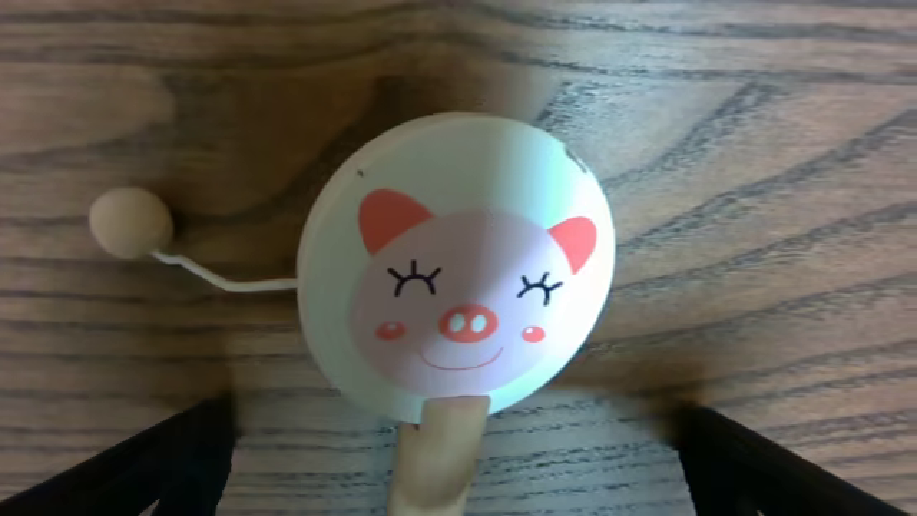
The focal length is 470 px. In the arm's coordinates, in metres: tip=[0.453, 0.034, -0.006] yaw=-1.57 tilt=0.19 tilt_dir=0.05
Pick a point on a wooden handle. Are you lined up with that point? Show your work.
Wooden handle: pixel (434, 466)
Going straight down, the gripper lands at: (455, 423)
Gap right in the picture ~ -0.004 m
Gap up in the picture ~ 0.002 m
Picture right, in the arm's axes = (cos(yaw), sin(yaw)) = (cos(-1.57), sin(-1.57)) = (0.001, -1.000)
Picture up, in the arm's axes = (-sin(yaw), cos(yaw)) = (1.000, 0.001)
Move = gap right * picture right + gap up * picture up = -0.004 * (0.001, -1.000) + 0.002 * (1.000, 0.001) = (0.002, 0.004) m
New position = tip + move = (0.453, 0.034) + (0.002, 0.004) = (0.455, 0.038) m
Length of the move = sqrt(0.002**2 + 0.004**2) = 0.004 m
Lined up (within 0.02 m)? 0.004 < 0.02, so yes
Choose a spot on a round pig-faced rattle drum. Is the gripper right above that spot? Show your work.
Round pig-faced rattle drum: pixel (459, 265)
Going straight down, the gripper lands at: (455, 423)
Gap right in the picture ~ 0.000 m
Gap up in the picture ~ 0.039 m
Picture right, in the arm's axes = (cos(yaw), sin(yaw)) = (cos(-1.57), sin(-1.57)) = (0.001, -1.000)
Picture up, in the arm's axes = (-sin(yaw), cos(yaw)) = (1.000, 0.001)
Move = gap right * picture right + gap up * picture up = 0.000 * (0.001, -1.000) + 0.039 * (1.000, 0.001) = (0.039, 0.000) m
New position = tip + move = (0.453, 0.034) + (0.039, 0.000) = (0.492, 0.034) m
Length of the move = sqrt(0.039**2 + 0.000**2) = 0.039 m
Lined up (within 0.02 m)? 0.039 >= 0.02, so no
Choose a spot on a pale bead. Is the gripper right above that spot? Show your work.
Pale bead: pixel (129, 224)
Going straight down, the gripper lands at: (455, 423)
Gap right in the picture ~ -0.058 m
Gap up in the picture ~ 0.042 m
Picture right, in the arm's axes = (cos(yaw), sin(yaw)) = (cos(-1.57), sin(-1.57)) = (0.001, -1.000)
Picture up, in the arm's axes = (-sin(yaw), cos(yaw)) = (1.000, 0.001)
Move = gap right * picture right + gap up * picture up = -0.058 * (0.001, -1.000) + 0.042 * (1.000, 0.001) = (0.042, 0.058) m
New position = tip + move = (0.453, 0.034) + (0.042, 0.058) = (0.495, 0.092) m
Length of the move = sqrt(0.042**2 + 0.058**2) = 0.072 m
Lined up (within 0.02 m)? 0.072 >= 0.02, so no
